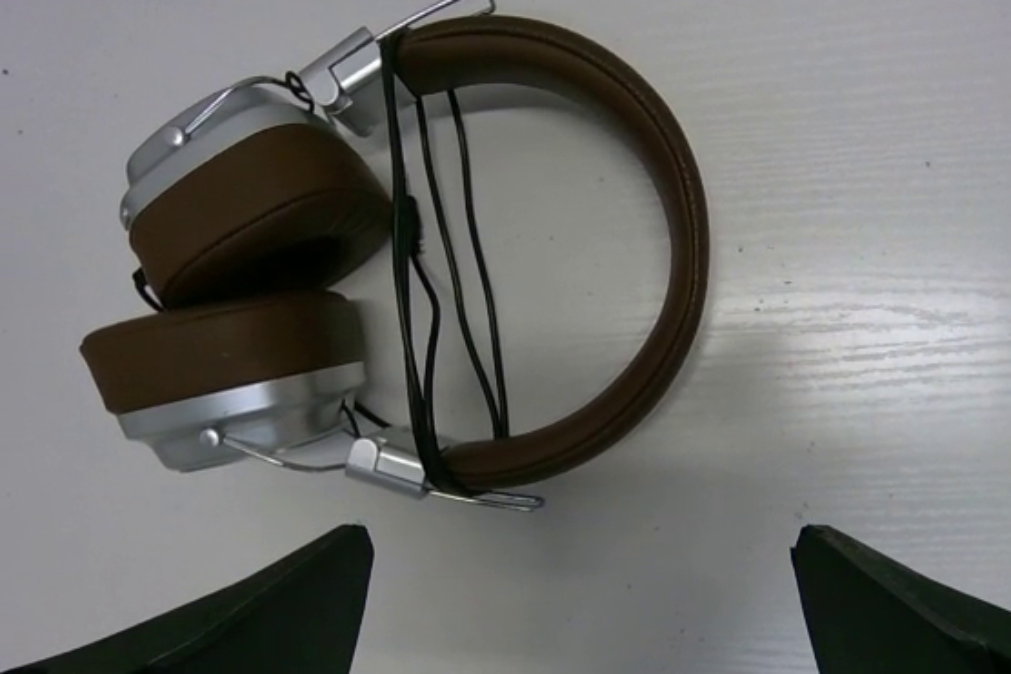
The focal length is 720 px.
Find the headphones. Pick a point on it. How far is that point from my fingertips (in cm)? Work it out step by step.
Where the fingertips would meet: pixel (581, 539), depth ≈ 14.9 cm
Headphones: pixel (251, 208), depth ≈ 19.4 cm
Forward = object depth - fingertip depth = 19.4 - 14.9 = 4.5 cm
Right of the fingertips ≈ -9.1 cm
Down from the fingertips ≈ -8.4 cm
Total distance = √(forward² + right² + down²) = √(4.5² + (-9.1)² + (-8.4)²) = 13.2 cm
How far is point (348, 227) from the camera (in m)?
0.220
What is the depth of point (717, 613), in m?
0.246
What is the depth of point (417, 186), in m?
0.251
